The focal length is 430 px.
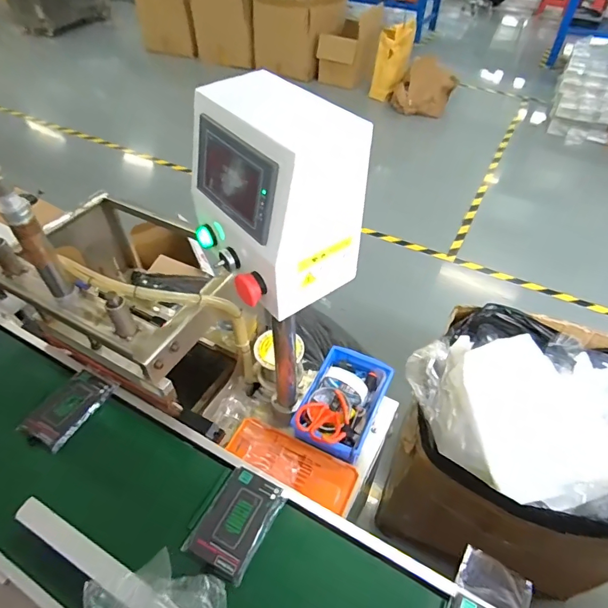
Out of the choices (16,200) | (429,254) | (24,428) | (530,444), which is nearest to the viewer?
(16,200)

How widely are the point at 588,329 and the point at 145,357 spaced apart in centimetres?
112.1

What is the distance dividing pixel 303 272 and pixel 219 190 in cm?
12.8

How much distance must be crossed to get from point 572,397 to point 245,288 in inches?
36.17

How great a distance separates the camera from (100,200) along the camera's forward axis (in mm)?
847

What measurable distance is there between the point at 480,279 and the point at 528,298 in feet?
0.76

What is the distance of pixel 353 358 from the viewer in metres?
0.86

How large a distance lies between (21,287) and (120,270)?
0.902ft

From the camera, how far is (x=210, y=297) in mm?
662

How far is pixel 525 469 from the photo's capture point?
901mm

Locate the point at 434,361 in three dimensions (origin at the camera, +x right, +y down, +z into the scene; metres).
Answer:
(0.307, 0.135, 1.009)

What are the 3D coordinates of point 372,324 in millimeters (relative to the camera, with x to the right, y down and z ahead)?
(351, 103, 2208)

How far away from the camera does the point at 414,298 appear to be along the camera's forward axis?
2191 millimetres

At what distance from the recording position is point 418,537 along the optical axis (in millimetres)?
1262

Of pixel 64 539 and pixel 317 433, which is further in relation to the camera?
pixel 317 433

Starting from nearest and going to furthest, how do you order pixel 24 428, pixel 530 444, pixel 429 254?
pixel 24 428
pixel 530 444
pixel 429 254

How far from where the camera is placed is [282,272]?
0.45m

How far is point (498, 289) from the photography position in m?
2.05

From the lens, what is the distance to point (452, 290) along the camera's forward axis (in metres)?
2.13

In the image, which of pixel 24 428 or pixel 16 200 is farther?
pixel 24 428

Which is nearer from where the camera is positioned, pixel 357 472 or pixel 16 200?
pixel 16 200

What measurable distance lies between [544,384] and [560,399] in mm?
48

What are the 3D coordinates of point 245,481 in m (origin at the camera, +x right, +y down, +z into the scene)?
(-0.091, 0.274, 0.661)
